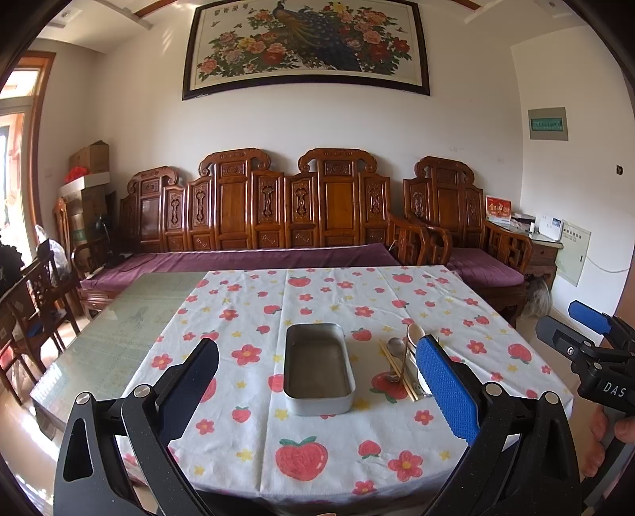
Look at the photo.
Distance of the spot at pixel (144,289) from the lens? Give it in meters.
About 0.78 meters from the camera.
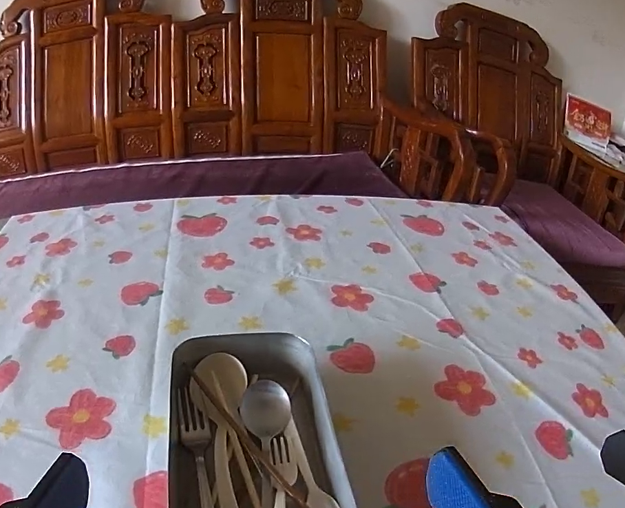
Distance of the spot at pixel (439,393) from the lens? Give it in meters.
About 0.40 meters from the camera.
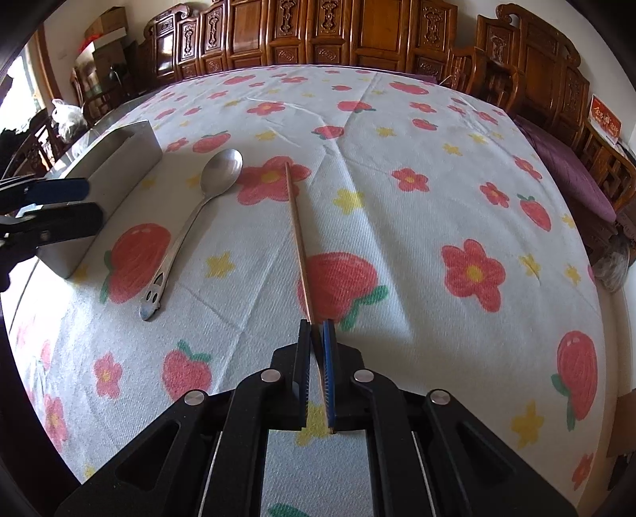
Distance of the spot at pixel (450,281) from the lens? Give it in meters.
About 0.14 meters from the camera.
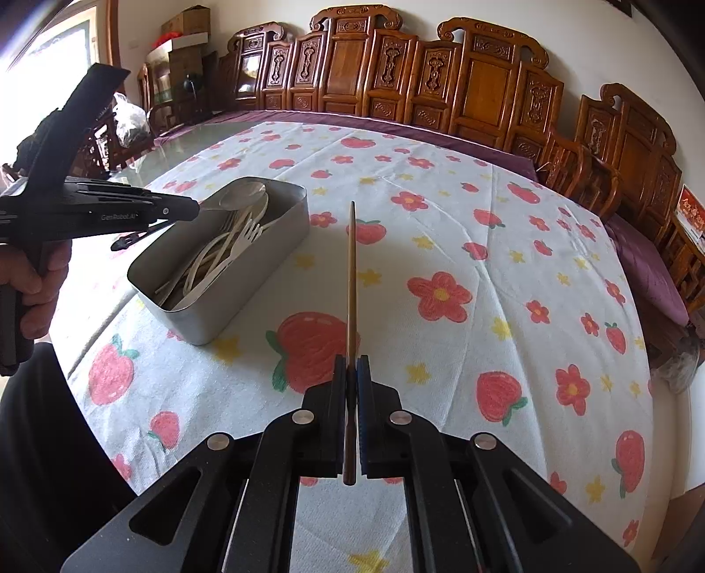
Distance of the spot at pixel (485,391) from the lens? Give it in meters.
About 0.20 meters from the camera.
